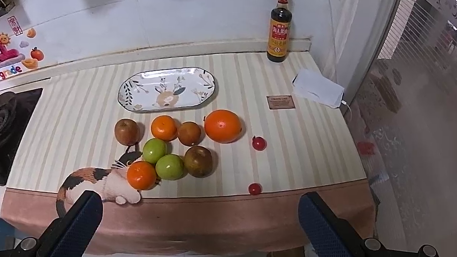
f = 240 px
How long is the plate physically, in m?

0.278

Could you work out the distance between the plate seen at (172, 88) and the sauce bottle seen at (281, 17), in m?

0.373

